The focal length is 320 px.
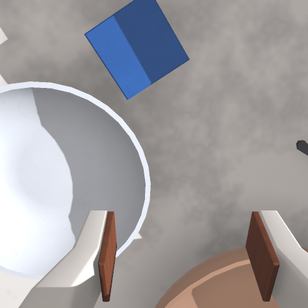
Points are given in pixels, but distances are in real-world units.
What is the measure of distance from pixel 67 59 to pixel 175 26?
0.231 ft

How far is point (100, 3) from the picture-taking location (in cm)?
19.4

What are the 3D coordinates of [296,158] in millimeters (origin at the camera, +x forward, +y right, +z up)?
(230, 102, -4)

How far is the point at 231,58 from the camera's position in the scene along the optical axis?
0.21m

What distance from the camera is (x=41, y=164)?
8.46 inches

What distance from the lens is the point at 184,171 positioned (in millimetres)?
227

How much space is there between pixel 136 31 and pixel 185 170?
10.2 cm

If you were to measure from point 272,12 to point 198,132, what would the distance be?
87 mm

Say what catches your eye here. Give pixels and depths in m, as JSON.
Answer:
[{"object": "bowl", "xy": [37, 175], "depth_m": 0.217}, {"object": "cube", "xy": [137, 46], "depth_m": 0.165}]

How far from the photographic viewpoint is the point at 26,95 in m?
0.18

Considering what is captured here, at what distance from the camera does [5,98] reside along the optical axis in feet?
0.60

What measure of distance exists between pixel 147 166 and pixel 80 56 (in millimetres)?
81

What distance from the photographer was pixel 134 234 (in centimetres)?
20.1

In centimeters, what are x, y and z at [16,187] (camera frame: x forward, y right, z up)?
(21.8, -9.2, -2.3)

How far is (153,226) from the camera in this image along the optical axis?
0.780ft
